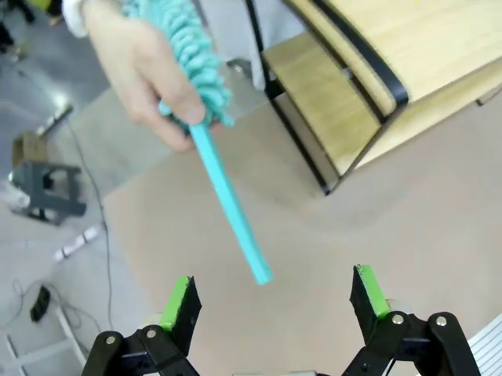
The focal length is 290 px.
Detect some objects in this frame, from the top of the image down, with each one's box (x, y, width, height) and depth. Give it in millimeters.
wooden shelf: [285, 0, 217, 110]; 141 mm
wooden shelf: [264, 33, 238, 141]; 325 mm
cardboard box: [12, 131, 36, 37]; 1571 mm

